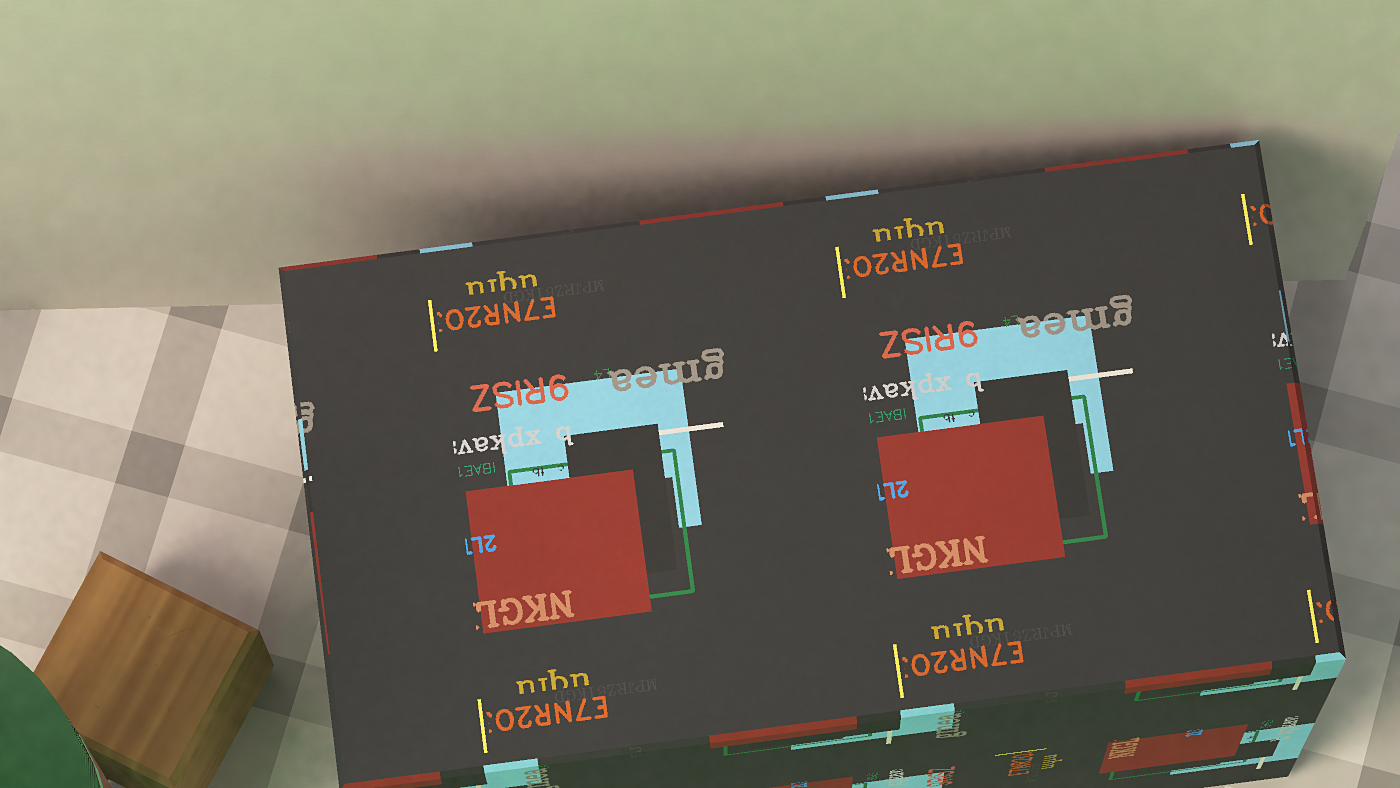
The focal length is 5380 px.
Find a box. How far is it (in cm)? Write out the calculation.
Position in the image: (824, 493)
Edge pixels: (315, 582), (1311, 453)
Apparent size = √((1311 − 315)² + (582 − 453)²) = 1004 px
True size ≈ 12.7 cm
Distance = focal length × true size / apparent size = 5380 × 12.7 / 1004 = 68.1 cm
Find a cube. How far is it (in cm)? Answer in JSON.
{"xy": [152, 677], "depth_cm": 72.8}
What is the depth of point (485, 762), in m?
0.670
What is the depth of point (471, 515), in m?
0.678
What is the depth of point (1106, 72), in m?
0.674
